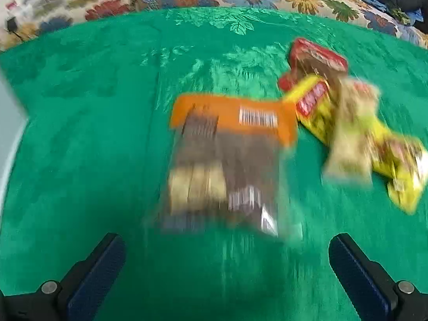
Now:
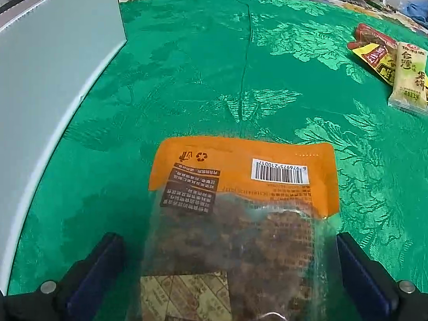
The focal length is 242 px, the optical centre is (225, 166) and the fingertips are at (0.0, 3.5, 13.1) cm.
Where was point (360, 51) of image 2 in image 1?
[293, 94]
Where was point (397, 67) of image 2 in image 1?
[337, 121]
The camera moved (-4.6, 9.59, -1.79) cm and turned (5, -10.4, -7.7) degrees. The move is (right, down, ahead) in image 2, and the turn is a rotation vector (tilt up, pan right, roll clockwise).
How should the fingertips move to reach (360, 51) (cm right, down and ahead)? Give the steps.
Same point in image 1: (293, 94)
Lens distortion: too large to triangulate
Estimated depth ≈ 22.1 cm
Right of the camera ≈ 15.3 cm
Down from the camera ≈ -13.0 cm
Offset = (right, down, depth) - fingertips = (15.3, -13.0, 22.1) - (0.0, 3.5, 13.1) = (15.3, -16.5, 9.0) cm
Between the fingers? no
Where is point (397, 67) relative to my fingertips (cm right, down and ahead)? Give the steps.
Same point in image 1: (337, 121)
Lens distortion: too large to triangulate
Estimated depth ≈ 18.6 cm
Right of the camera ≈ 17.6 cm
Down from the camera ≈ -10.1 cm
Offset = (right, down, depth) - fingertips = (17.6, -10.1, 18.6) - (0.0, 3.5, 13.1) = (17.6, -13.6, 5.5) cm
Between the fingers? no
